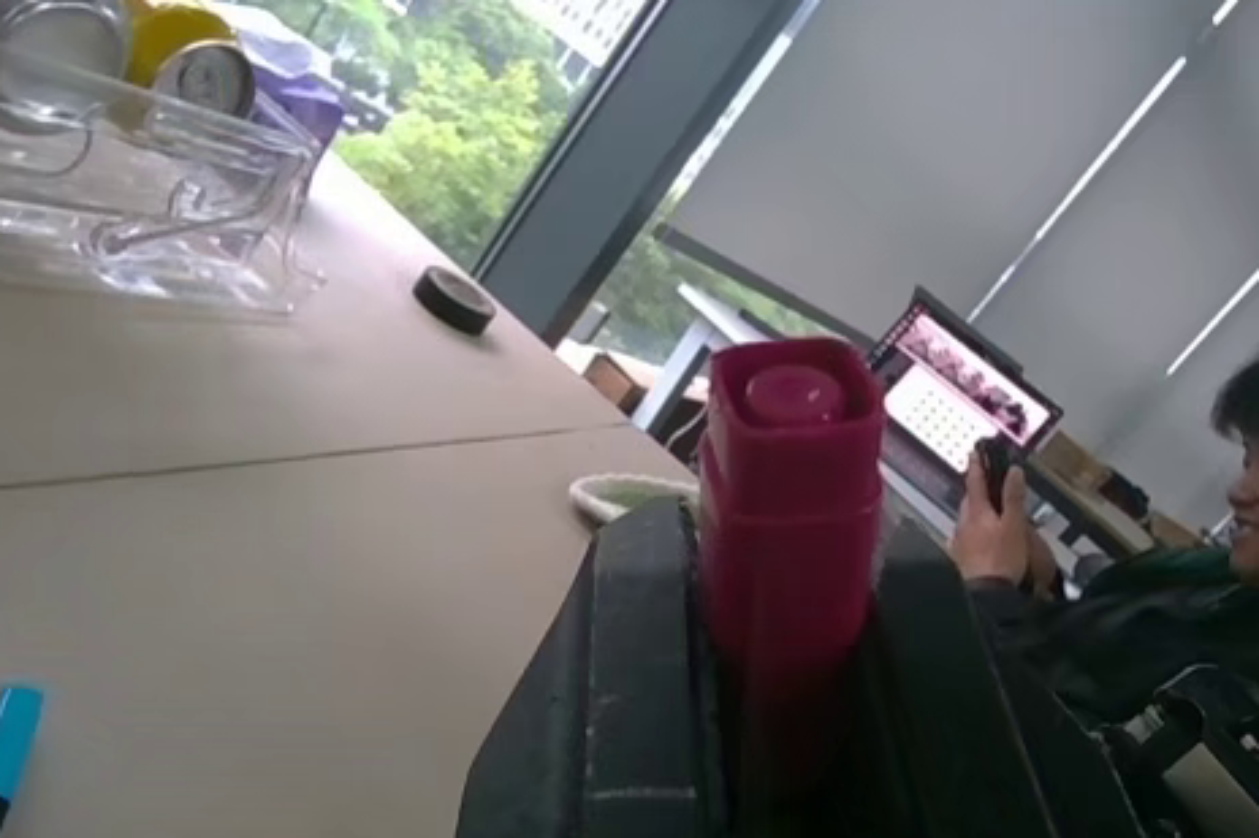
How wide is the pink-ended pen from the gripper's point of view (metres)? Something like 0.011 metres.
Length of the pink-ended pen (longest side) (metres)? Somewhere around 0.029 metres.
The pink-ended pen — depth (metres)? Around 0.064 metres.
